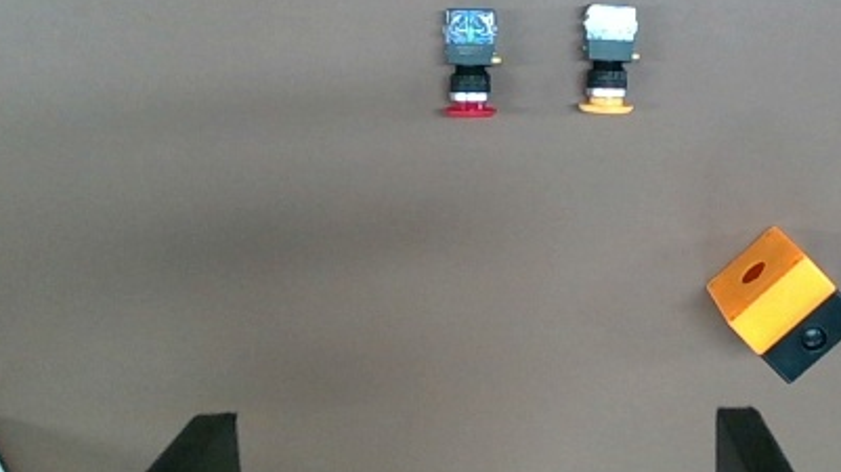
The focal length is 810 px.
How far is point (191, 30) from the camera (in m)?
0.59
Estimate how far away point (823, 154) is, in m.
0.61
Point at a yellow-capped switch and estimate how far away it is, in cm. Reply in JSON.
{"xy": [774, 298], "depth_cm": 55.5}
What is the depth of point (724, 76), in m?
0.60
